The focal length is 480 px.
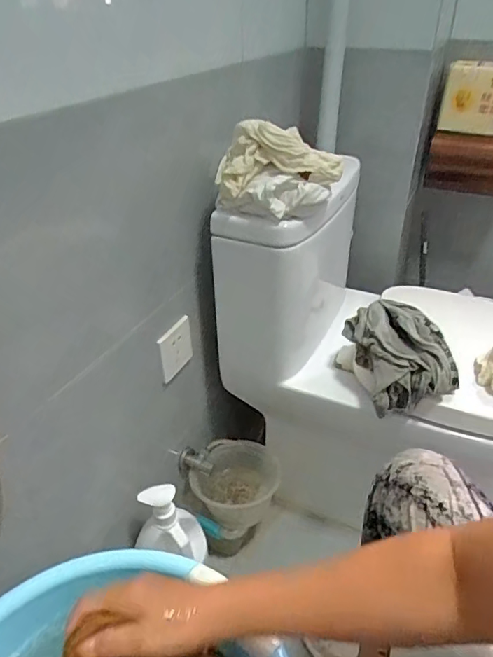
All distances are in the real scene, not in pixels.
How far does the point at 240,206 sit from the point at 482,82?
649mm

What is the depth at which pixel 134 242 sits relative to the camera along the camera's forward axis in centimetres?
76.6

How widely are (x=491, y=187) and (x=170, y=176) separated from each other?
0.802 m

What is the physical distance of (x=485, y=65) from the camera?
3.182ft

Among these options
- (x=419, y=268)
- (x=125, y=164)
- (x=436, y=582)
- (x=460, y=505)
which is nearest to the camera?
(x=436, y=582)

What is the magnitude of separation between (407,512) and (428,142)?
85.0cm

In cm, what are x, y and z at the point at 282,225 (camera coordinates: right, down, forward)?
(5.2, -14.9, 69.5)

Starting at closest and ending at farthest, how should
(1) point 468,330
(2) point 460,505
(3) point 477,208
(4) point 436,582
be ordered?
1. (4) point 436,582
2. (2) point 460,505
3. (1) point 468,330
4. (3) point 477,208

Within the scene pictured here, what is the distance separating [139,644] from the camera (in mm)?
379

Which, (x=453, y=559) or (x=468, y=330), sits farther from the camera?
(x=468, y=330)

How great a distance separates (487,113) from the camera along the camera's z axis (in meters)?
1.016

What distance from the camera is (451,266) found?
1335 millimetres

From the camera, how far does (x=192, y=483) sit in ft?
3.086

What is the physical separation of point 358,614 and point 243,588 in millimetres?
94

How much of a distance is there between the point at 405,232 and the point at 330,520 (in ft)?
2.267

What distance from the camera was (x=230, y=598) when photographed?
0.392 m

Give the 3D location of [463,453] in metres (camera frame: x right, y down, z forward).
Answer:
(0.354, 0.204, 0.782)

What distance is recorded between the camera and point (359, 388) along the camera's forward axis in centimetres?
84.8

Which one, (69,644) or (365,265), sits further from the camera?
(365,265)

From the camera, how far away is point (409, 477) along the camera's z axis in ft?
1.814

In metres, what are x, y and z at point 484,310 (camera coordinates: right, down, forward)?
(0.474, -0.036, 0.955)

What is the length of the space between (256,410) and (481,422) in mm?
414

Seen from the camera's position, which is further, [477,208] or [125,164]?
[477,208]
